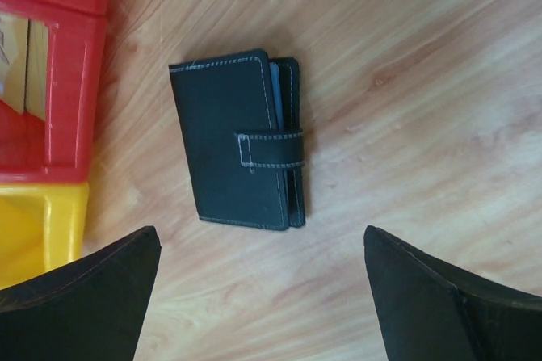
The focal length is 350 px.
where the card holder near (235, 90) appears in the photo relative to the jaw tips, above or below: above
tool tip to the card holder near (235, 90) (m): 0.08
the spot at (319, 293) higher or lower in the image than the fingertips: lower
